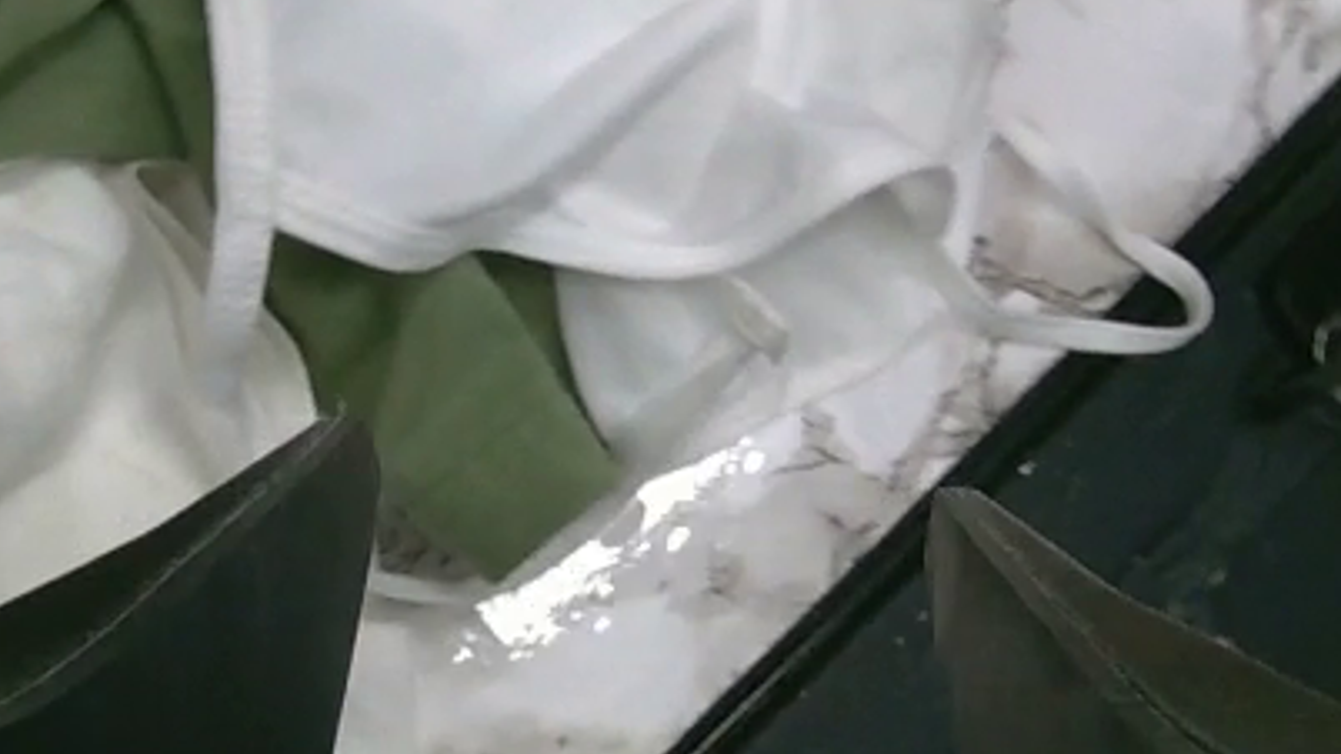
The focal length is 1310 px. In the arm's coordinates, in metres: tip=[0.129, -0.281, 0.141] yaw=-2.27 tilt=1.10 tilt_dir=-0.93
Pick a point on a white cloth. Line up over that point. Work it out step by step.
White cloth: at (615, 8)
Spot straight below the gripper: (441, 549)
Offset right in the image ≈ 0.022 m
Offset up in the image ≈ 0.097 m
Image right, in the arm's axes = (cos(yaw), sin(yaw)) = (cos(-2.27), sin(-2.27)) = (-0.644, -0.765)
Image up, in the arm's axes = (-sin(yaw), cos(yaw)) = (0.765, -0.644)
Move = offset right × image right + offset up × image up = 0.022 × (-0.644, -0.765) + 0.097 × (0.765, -0.644) = (0.060, -0.079) m
New position = tip + move = (0.129, -0.281) + (0.060, -0.079) = (0.189, -0.360) m
Distance to move = √(0.060² + (-0.079)²) = 0.099 m
Lined up already (within 0.02 m)? 0.099 ≥ 0.02, so no
